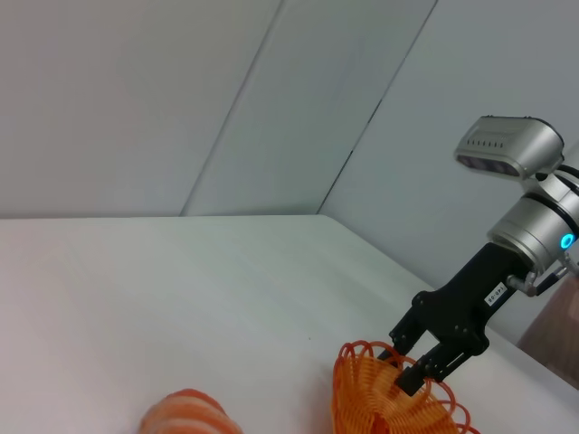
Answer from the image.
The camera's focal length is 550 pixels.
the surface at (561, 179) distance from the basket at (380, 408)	22cm
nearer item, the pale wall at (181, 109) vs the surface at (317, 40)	the pale wall at (181, 109)
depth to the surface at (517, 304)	84cm
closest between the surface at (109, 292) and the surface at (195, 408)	the surface at (195, 408)
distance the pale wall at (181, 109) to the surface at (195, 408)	33cm
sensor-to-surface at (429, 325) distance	43cm
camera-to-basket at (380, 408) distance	41cm
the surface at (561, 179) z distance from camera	42cm
